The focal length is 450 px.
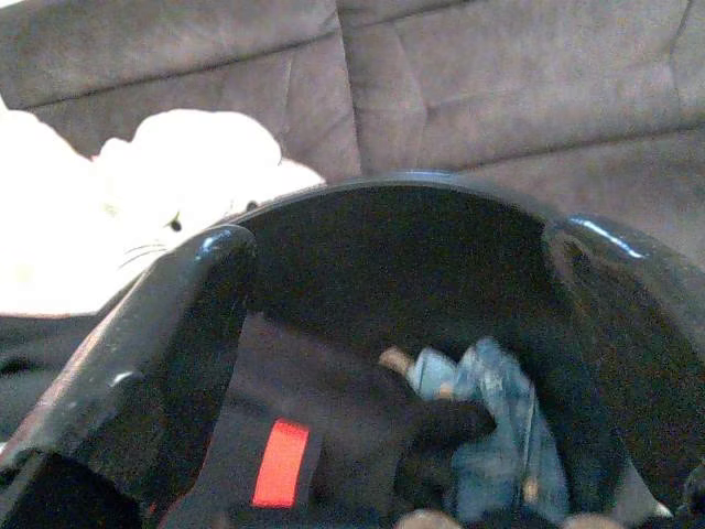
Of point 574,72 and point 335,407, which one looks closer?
point 335,407

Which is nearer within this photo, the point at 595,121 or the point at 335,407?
the point at 335,407

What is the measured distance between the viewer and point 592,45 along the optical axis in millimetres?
748

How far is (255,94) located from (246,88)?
0.072 ft

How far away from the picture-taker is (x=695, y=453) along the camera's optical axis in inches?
2.42

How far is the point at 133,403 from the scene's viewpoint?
5.7 cm

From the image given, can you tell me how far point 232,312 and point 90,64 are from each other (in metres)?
1.085

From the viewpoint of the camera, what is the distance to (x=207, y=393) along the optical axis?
75 mm

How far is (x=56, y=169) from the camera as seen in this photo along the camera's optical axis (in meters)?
0.737

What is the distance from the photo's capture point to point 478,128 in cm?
81.0

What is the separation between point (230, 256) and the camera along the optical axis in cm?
8.4

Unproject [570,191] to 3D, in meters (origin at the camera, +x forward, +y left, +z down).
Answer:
(0.686, -0.335, -0.099)

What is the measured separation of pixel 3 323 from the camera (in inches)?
8.77

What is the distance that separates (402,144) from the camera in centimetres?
85.7

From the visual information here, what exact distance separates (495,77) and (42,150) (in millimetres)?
792

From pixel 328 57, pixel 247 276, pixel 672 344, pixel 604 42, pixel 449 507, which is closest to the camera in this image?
pixel 672 344

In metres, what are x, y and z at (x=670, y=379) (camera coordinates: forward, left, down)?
(0.065, -0.047, 0.018)

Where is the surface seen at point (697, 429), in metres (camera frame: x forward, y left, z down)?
(0.061, -0.047, 0.024)

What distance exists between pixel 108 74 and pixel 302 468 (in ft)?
3.379

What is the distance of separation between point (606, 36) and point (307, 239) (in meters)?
0.701

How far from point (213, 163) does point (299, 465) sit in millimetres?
542

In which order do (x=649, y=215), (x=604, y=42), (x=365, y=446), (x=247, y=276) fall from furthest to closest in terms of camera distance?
(x=604, y=42), (x=649, y=215), (x=365, y=446), (x=247, y=276)

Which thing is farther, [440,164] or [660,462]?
[440,164]
